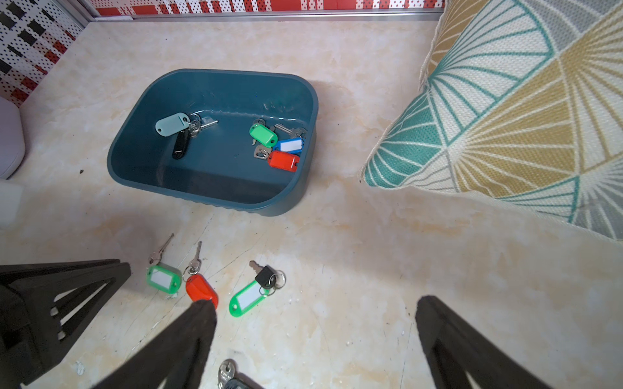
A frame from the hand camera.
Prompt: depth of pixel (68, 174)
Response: Depth: 0.351 m.

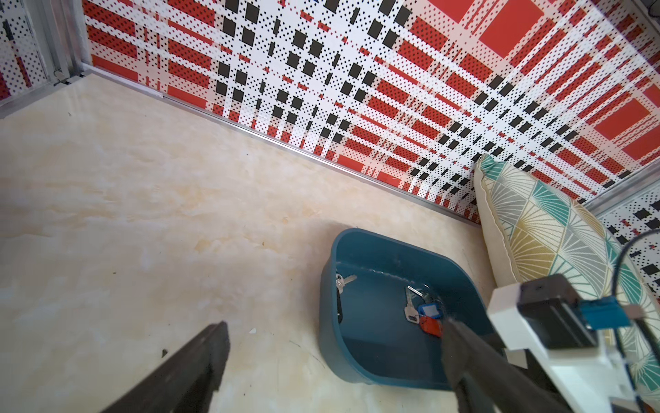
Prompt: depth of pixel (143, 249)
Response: Depth: 0.247 m.

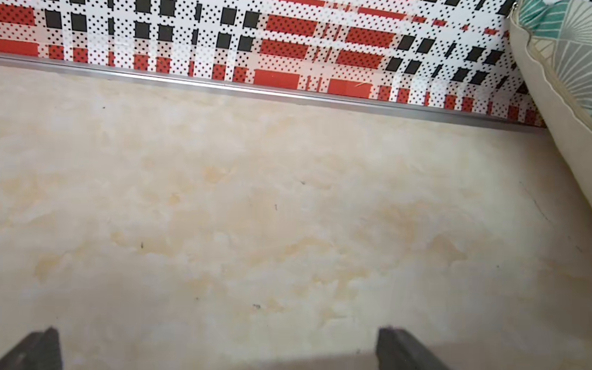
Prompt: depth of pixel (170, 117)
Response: Depth: 0.386 m.

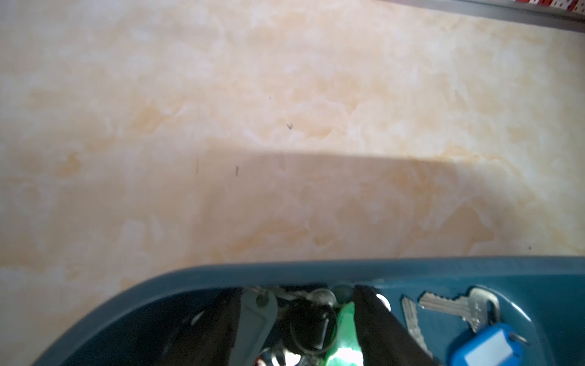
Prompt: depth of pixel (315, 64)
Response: Depth: 0.165 m.

